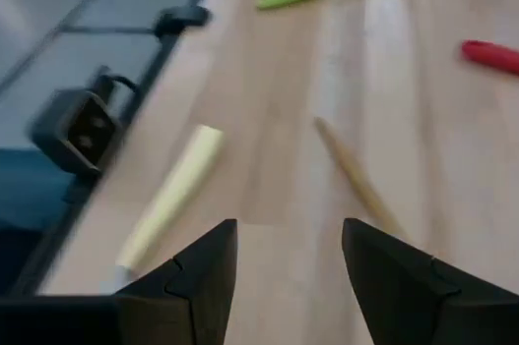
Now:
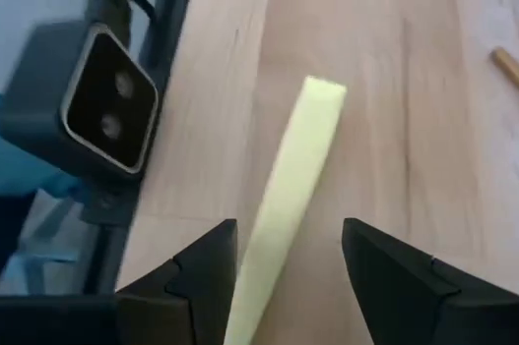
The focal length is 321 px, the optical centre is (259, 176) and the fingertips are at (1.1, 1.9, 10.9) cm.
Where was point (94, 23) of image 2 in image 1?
[87, 90]
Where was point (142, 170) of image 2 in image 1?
[100, 171]
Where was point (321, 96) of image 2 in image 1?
[206, 136]
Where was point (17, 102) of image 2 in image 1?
[42, 122]
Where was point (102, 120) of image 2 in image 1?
[81, 136]
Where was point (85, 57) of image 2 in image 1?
[81, 105]
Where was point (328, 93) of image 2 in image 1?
[210, 134]
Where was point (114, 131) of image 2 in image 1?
[88, 144]
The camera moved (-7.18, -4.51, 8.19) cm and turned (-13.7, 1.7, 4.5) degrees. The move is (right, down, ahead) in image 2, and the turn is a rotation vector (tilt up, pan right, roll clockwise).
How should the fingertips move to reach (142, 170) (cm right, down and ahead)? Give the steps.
Match in image 1: (100, 171)
Lens distortion: small
Corrected for the turn = (100, 171) rotated by (13.7, -1.7, -4.5) degrees = (80, 106)
Parallax in y = 106 - 170 = -64 px
Pixels from centre = 106 - 176 = -70 px
Depth = (focal length * move down - pixels from centre * move ahead) / parallax = (321 * (-4.51) - (-70) * 8.19) / (-64) = (-1447.71 - (-573.3)) / (-64) = -874.41 / (-64) = 13.7 cm
Right of the camera = (x - centre x) * depth / focal length = (142 - 259) * 13.7 / 321 = -5.0 cm
Down from the camera = (y - centre y) * depth / focal length = (170 - 176) * 13.7 / 321 = -0.3 cm
From the fingertips = (right, down, depth) - fingertips = (-5.0, -0.3, 13.7) - (1.1, 1.9, 10.9) = (-6.1, -2.2, 2.8) cm
Would closing now pinch that exact spot? no
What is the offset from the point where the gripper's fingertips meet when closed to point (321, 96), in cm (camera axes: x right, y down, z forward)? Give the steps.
Match in image 1: (206, 136)
Lens distortion: small
Corrected for the turn = (206, 136) rotated by (13.7, -1.7, -4.5) degrees = (186, 59)
Parallax in x = 186 - 321 = -135 px
Pixels from centre = 186 - 259 = -73 px
Depth = (focal length * move right - pixels from centre * move ahead) / parallax = (321 * (-7.18) - (-73) * 8.19) / (-135) = (-2304.78 - (-597.87)) / (-135) = -1706.91 / (-135) = 12.6 cm
Right of the camera = (x - centre x) * depth / focal length = (321 - 259) * 12.6 / 321 = 2.4 cm
Down from the camera = (y - centre y) * depth / focal length = (96 - 176) * 12.6 / 321 = -3.1 cm
From the fingertips = (right, down, depth) - fingertips = (2.4, -3.1, 12.6) - (1.1, 1.9, 10.9) = (1.3, -5.0, 1.7) cm
Would closing now pinch that exact spot? no
